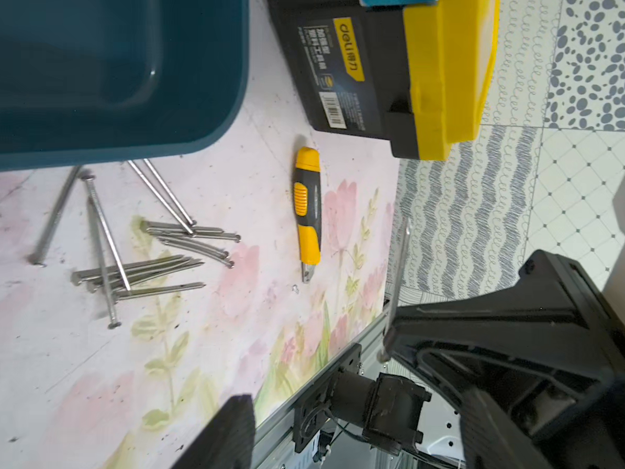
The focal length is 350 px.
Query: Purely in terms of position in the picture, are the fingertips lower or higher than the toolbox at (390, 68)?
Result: The fingertips are lower in the picture.
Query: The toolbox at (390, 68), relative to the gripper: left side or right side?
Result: The toolbox at (390, 68)? right.
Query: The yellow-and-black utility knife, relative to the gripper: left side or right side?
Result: The yellow-and-black utility knife? left.
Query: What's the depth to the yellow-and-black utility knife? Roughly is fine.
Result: Somewhere near 38 centimeters.
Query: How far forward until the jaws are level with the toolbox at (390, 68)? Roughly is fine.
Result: It's 25 centimeters.
